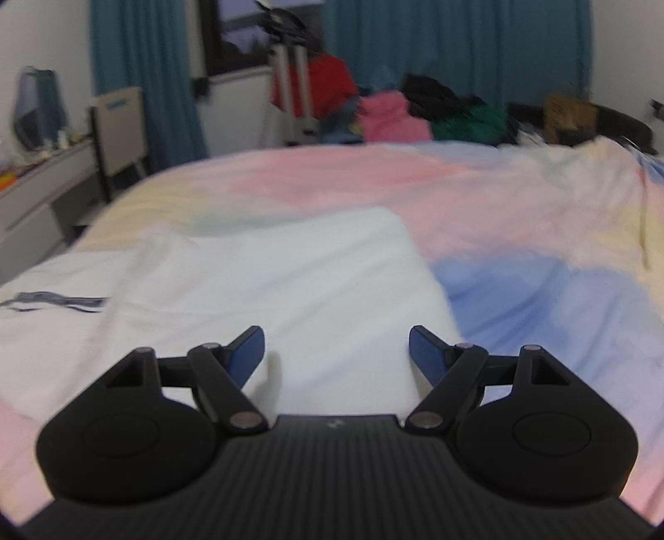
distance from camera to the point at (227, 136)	175.3cm
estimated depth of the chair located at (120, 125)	107.6cm
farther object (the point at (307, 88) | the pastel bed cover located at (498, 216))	the point at (307, 88)
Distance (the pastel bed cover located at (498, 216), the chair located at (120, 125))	152.6cm
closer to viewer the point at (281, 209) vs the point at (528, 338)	the point at (528, 338)
